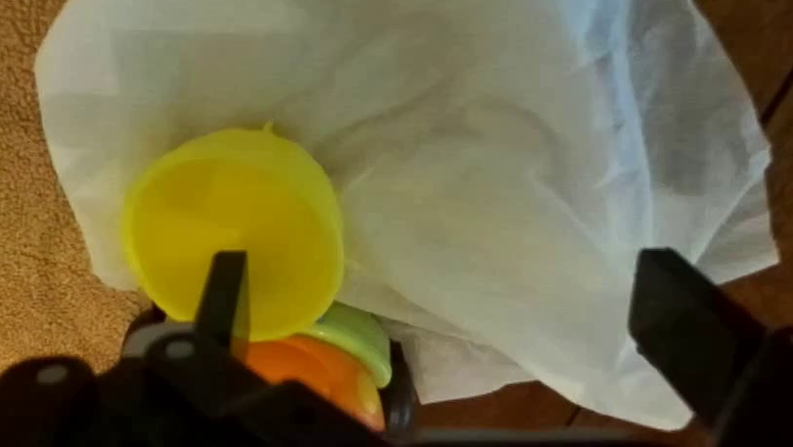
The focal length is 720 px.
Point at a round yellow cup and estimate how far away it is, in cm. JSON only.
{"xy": [227, 199], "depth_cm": 18.3}
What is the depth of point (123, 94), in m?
0.194
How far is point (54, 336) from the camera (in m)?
0.260
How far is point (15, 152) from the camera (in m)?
0.218
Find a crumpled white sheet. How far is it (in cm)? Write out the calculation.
Pixel: (421, 65)
Edges: (44, 125), (760, 125)
Apparent span = 760 - 44 = 716 px
Actual span: about 18.9 cm
Depth = focal length * actual span / apparent span = 720 * 18.9 / 716 = 19.0 cm
